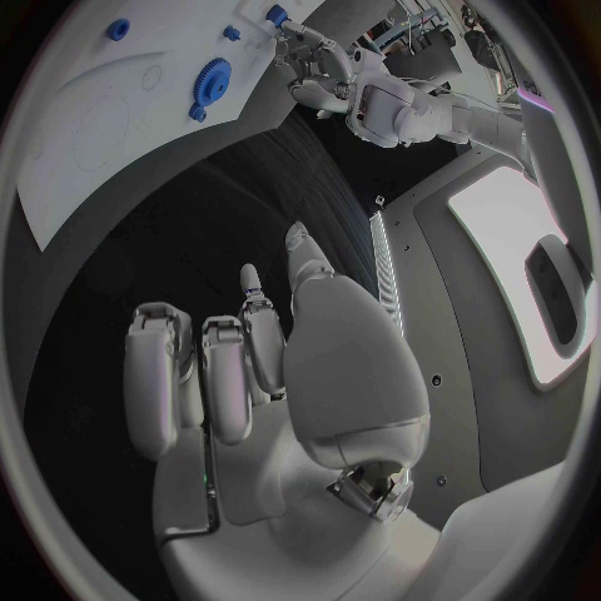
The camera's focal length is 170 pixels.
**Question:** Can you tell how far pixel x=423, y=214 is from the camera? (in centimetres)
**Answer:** It's 179.1 cm away.

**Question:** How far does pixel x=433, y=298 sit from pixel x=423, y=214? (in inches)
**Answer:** ~43.5 in

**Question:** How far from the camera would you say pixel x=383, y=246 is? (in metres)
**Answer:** 2.213 m from the camera.

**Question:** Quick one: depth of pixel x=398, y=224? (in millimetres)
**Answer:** It's roughly 2155 mm from the lens.

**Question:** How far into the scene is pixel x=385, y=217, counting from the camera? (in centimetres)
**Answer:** Pixel x=385, y=217 sits about 251.9 cm away.

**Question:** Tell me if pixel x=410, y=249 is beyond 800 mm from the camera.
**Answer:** Yes.

